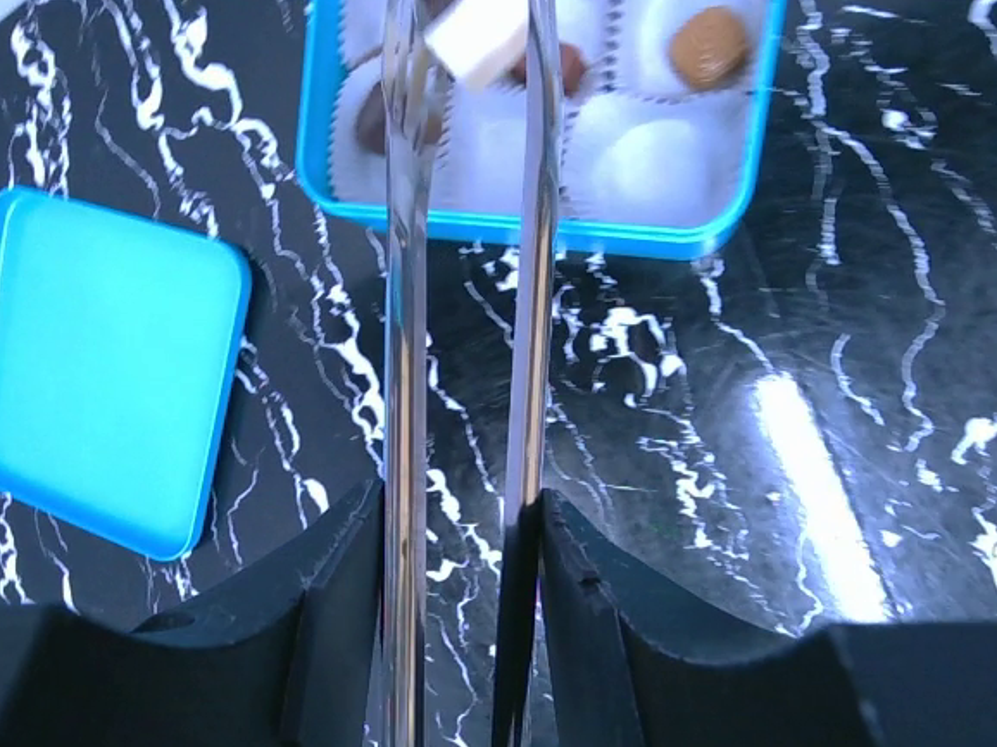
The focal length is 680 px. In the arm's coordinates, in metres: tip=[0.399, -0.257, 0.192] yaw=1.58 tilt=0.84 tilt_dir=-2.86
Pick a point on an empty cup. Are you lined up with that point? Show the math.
Empty cup: at (651, 159)
Going straight down, the gripper lands at: (573, 432)
Gap right in the picture ≈ 0.033 m
Gap up in the picture ≈ 0.123 m
Picture right, in the arm's axes = (cos(yaw), sin(yaw)) = (cos(1.58), sin(1.58)) = (-0.009, 1.000)
Picture up, in the arm's axes = (-sin(yaw), cos(yaw)) = (-1.000, -0.009)
Move = gap right × picture right + gap up × picture up = 0.033 × (-0.009, 1.000) + 0.123 × (-1.000, -0.009) = (-0.123, 0.032) m
Target = tip + move = (0.399, -0.257) + (-0.123, 0.032) = (0.276, -0.225) m
Distance to move = √((-0.123)² + 0.032²) = 0.127 m
Lined up (within 0.02 m)? 0.127 ≥ 0.02, so no
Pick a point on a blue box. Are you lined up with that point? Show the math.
Blue box: at (608, 238)
Going straight down, the gripper lands at: (573, 432)
Gap right in the picture ≈ 0.019 m
Gap up in the picture ≈ 0.081 m
Picture right, in the arm's axes = (cos(yaw), sin(yaw)) = (cos(1.58), sin(1.58)) = (-0.009, 1.000)
Picture up, in the arm's axes = (-sin(yaw), cos(yaw)) = (-1.000, -0.009)
Move = gap right × picture right + gap up × picture up = 0.019 × (-0.009, 1.000) + 0.081 × (-1.000, -0.009) = (-0.081, 0.018) m
Target = tip + move = (0.399, -0.257) + (-0.081, 0.018) = (0.318, -0.239) m
Distance to move = √((-0.081)² + 0.018²) = 0.083 m
Lined up (within 0.02 m)? 0.083 ≥ 0.02, so no
